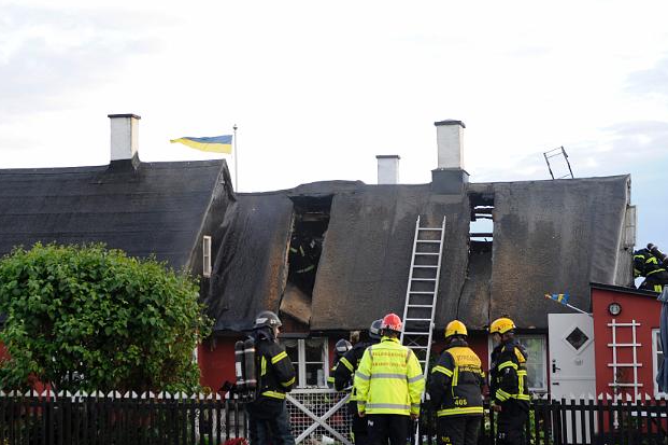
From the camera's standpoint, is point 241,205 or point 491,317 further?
point 241,205

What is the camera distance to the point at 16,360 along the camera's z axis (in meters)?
17.3

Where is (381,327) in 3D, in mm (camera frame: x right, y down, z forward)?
(561, 1237, 13470)

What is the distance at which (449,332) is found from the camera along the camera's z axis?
13.4 meters

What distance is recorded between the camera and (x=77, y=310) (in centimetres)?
1715

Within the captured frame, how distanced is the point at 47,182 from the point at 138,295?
10296mm

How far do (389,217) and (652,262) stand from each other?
19.4 ft

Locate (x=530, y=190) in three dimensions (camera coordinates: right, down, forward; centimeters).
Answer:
(448, -73, 2602)

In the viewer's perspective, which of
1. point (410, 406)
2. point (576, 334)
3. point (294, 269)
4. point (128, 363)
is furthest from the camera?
point (294, 269)

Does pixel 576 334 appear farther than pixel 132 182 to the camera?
No

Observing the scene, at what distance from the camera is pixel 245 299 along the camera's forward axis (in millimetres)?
24371

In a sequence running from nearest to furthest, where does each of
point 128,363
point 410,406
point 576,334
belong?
point 410,406 < point 128,363 < point 576,334

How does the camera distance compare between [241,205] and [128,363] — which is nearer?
[128,363]

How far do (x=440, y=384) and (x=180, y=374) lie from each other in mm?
6423

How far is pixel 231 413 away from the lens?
15629 millimetres

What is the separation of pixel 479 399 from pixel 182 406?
4.53 m

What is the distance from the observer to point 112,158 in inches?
1074

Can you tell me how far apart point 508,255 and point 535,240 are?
80cm

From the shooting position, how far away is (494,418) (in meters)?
14.8

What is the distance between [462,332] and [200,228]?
39.5 feet

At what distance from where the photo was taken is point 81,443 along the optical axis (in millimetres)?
15892

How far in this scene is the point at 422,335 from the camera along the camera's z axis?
22787 millimetres

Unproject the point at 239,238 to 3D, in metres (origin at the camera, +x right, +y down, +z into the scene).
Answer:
(-2.19, 0.37, 26.20)
